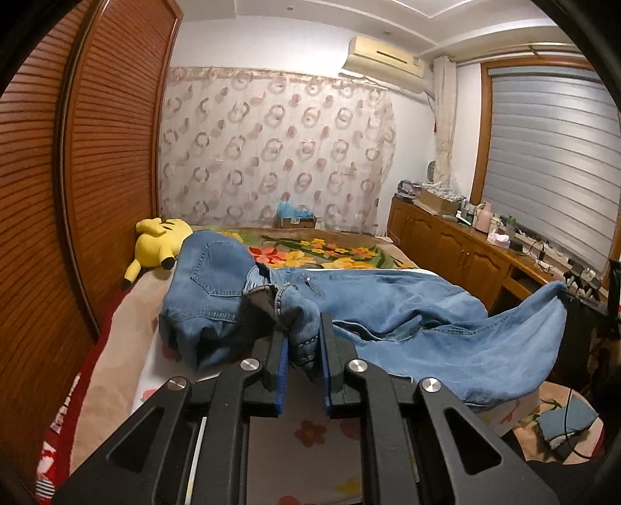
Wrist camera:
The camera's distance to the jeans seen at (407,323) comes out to 0.35 m.
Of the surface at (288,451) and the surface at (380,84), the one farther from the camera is the surface at (380,84).
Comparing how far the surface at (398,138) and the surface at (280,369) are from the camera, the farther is the surface at (398,138).
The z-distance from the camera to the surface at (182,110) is 1.57 m.
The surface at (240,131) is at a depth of 1.78 m.
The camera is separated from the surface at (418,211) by 1.94 m.
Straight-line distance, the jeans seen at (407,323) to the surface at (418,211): 1.88 m.
